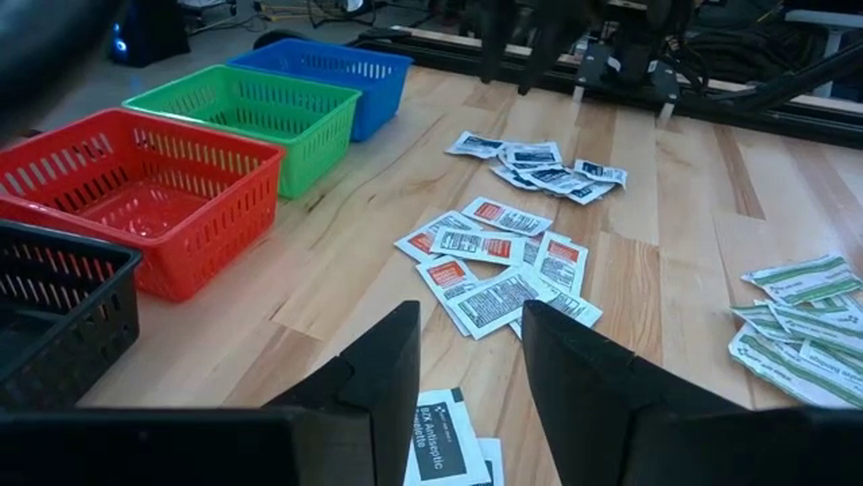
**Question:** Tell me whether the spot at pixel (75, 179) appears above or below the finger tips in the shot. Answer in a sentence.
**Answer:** The spot at pixel (75, 179) appears above the finger tips in the shot.

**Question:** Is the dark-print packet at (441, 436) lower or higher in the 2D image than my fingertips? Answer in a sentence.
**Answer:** The dark-print packet at (441, 436) is lower in the 2D image.

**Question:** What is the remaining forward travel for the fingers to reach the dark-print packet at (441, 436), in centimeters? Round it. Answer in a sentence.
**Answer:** Ignoring sideways offset, the dark-print packet at (441, 436) is ahead of the fingertips along the approach axis by 6 centimeters.

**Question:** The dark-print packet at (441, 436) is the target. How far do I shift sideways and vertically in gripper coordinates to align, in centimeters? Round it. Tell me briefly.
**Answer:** The gripper should go 1 centimeter left and 9 centimeters down.

